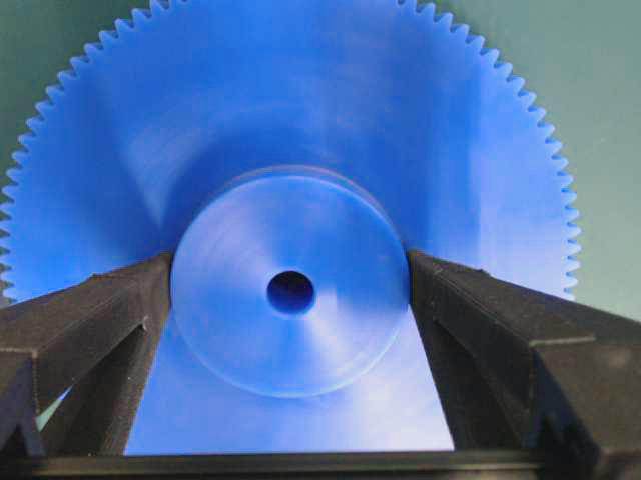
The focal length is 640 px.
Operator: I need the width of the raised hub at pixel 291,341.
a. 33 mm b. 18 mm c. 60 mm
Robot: c.
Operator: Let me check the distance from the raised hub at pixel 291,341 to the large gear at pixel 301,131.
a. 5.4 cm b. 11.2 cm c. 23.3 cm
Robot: a.
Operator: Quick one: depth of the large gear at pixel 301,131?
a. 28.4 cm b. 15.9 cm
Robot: b.
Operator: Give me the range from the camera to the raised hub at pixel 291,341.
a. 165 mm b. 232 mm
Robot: a.
